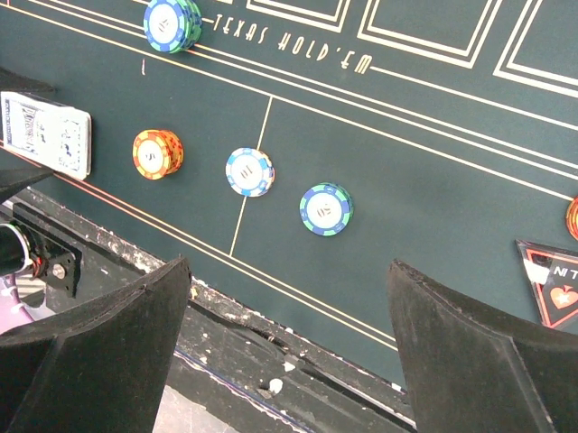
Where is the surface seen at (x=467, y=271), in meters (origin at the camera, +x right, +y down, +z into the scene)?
(0.129, 0.037, 0.255)

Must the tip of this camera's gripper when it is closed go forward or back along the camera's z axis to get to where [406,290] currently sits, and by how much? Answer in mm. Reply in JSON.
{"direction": "back", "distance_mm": 28}

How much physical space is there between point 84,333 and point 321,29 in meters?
0.250

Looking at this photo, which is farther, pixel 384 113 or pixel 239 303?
pixel 239 303

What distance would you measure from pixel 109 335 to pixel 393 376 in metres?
0.274

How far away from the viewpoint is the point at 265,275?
1.069 feet

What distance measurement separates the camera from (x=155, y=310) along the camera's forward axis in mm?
112

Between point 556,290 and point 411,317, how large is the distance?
0.177m

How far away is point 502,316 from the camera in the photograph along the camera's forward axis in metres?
0.088

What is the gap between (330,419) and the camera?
13.52 inches

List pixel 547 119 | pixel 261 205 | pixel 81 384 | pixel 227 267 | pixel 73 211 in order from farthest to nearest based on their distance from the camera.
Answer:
pixel 73 211 > pixel 227 267 > pixel 261 205 > pixel 547 119 > pixel 81 384

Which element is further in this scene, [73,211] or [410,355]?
[73,211]

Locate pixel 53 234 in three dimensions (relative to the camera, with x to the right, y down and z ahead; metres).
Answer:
(-0.296, 0.018, 0.440)

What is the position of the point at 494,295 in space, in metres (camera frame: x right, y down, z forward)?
(0.147, 0.054, 0.252)

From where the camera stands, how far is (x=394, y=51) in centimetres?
23.8

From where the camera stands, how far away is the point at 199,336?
38.6 centimetres

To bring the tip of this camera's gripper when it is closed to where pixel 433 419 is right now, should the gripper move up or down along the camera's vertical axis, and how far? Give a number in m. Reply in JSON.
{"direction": "down", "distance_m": 0.037}

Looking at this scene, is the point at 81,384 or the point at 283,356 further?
the point at 283,356

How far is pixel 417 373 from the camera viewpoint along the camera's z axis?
11.1 centimetres

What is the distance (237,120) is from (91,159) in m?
0.186

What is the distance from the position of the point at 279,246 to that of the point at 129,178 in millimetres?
175

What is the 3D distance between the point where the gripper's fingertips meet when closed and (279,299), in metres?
0.185

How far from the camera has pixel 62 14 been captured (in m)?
0.342

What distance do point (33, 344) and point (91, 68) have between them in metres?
0.363

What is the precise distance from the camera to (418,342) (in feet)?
0.361

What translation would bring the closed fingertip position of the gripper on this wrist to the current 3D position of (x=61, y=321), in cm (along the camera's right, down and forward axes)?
(-5.2, 0.4, -6.7)

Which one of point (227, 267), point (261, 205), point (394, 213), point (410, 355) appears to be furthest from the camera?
point (227, 267)
